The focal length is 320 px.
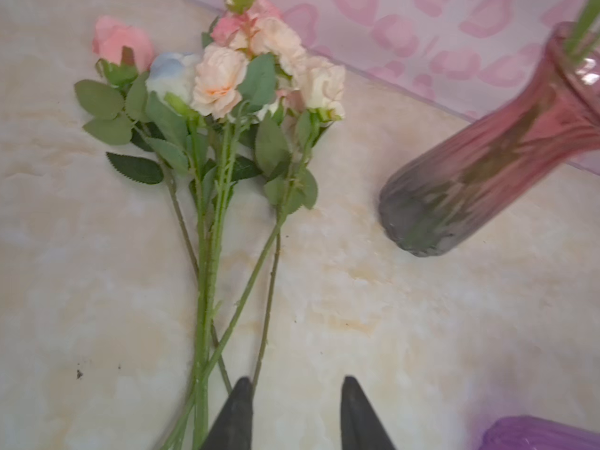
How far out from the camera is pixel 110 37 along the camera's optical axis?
29.3 cm

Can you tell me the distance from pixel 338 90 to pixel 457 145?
0.499 ft

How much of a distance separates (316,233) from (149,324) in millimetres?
177

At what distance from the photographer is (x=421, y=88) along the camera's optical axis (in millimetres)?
521

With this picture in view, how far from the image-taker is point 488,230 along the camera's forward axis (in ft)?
1.444

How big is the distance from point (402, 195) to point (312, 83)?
0.154m

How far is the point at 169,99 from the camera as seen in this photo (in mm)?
292

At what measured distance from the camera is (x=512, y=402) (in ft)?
1.133

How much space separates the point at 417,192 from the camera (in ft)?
1.081

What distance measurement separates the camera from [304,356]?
0.946 feet

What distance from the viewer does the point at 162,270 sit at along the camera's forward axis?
0.274 meters

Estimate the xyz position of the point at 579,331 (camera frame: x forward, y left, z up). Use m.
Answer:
(0.424, -0.364, -0.129)

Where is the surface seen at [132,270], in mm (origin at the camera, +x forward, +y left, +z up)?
(266, 142, -35)

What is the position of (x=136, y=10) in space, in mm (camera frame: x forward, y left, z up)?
(377, 202, 247)

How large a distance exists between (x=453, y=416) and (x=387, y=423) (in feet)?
0.248

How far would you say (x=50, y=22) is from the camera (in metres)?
0.331

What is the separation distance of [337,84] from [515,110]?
0.185 m

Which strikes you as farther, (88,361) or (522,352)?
(522,352)

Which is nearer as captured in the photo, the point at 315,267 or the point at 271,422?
the point at 271,422

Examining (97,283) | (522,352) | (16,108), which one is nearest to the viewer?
(97,283)

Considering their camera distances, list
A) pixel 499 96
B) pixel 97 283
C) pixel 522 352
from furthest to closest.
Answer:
1. pixel 499 96
2. pixel 522 352
3. pixel 97 283

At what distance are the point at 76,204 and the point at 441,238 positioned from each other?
0.350 m

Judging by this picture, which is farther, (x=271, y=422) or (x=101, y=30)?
(x=101, y=30)
